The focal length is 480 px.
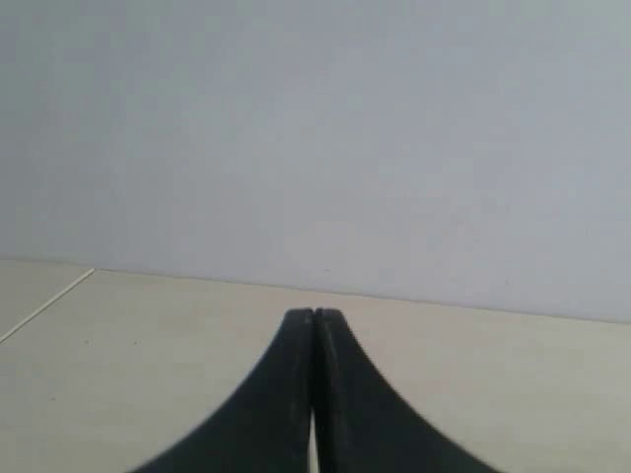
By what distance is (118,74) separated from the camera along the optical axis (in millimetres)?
610

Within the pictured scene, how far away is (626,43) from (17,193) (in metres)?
0.795

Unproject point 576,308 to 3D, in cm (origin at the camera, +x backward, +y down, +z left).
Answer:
(-67.5, 13.0, -36.1)

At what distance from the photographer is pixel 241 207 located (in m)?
0.666

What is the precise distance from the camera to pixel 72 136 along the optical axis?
64.9 centimetres

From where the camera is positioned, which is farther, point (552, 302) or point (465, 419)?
point (552, 302)

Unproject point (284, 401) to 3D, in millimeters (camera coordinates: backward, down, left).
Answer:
(-76, 29, 5)

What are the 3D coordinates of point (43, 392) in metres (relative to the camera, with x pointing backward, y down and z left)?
(-0.461, 0.167, 0.254)

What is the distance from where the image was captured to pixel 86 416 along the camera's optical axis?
435 mm

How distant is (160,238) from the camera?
2.289 ft

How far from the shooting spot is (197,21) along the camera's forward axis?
0.576 m

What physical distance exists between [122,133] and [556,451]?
59.9 cm

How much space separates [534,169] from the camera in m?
0.605

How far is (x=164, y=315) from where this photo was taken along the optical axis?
610 mm

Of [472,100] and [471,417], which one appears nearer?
[471,417]

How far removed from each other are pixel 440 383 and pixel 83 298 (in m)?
0.460

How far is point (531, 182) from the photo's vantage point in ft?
2.007

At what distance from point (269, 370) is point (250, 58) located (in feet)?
1.800

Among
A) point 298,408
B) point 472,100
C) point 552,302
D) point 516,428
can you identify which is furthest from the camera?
point 552,302

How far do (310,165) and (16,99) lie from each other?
391 millimetres

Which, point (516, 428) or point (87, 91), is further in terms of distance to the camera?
point (87, 91)

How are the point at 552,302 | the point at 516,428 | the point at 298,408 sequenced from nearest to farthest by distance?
1. the point at 298,408
2. the point at 516,428
3. the point at 552,302
